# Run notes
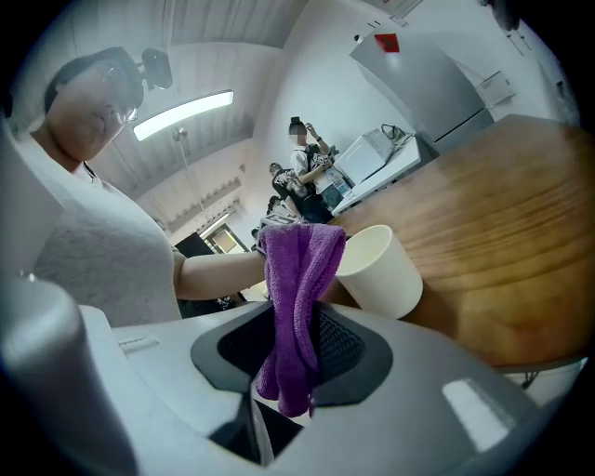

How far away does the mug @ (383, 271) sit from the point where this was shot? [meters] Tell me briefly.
Around 0.13 m.
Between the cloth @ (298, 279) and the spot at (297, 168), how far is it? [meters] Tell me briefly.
Best guess: 1.55 m.
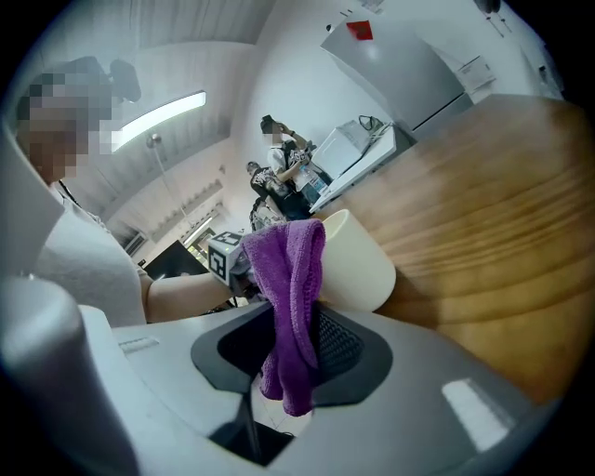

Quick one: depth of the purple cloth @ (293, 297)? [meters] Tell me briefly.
0.08 m from the camera.
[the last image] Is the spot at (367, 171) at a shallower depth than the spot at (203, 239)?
Yep
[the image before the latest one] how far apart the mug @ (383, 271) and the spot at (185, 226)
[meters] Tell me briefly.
Just about 4.61 m.
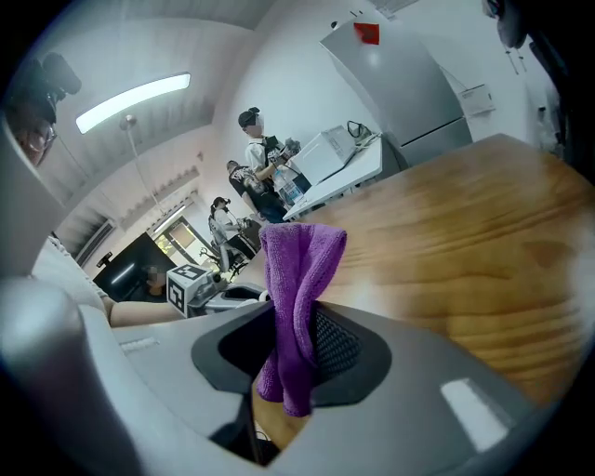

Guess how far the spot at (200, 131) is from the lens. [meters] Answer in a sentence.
It's roughly 2.08 m from the lens.
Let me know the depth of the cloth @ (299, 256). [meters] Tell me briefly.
0.10 m or so.
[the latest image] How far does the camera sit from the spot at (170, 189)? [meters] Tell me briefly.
2.92 m.
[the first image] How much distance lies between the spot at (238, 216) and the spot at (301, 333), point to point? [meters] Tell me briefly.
Roughly 5.33 m.
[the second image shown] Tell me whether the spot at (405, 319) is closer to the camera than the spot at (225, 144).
Yep
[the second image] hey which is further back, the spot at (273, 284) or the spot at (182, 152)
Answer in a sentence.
It would be the spot at (182, 152).
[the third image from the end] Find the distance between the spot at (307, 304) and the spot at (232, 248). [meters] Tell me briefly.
Estimated: 5.49 m.
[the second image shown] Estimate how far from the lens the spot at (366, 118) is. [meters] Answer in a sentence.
The spot at (366, 118) sits about 1.17 m away.
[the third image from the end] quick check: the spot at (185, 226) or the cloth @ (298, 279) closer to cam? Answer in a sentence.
That would be the cloth @ (298, 279).
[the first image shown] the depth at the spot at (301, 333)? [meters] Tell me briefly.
About 0.08 m.
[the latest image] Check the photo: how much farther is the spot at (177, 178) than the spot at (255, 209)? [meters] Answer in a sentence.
The spot at (177, 178) is 1.07 m farther back.
